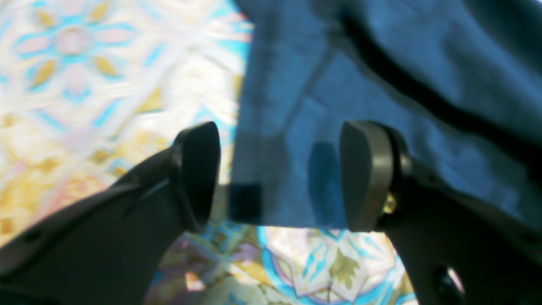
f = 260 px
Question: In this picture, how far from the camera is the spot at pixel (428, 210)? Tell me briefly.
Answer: It's about 2.7 inches away.

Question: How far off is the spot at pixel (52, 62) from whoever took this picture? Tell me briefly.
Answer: Approximately 5.8 inches.

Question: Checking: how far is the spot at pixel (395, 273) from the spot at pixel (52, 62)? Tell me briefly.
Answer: About 8.7 inches.

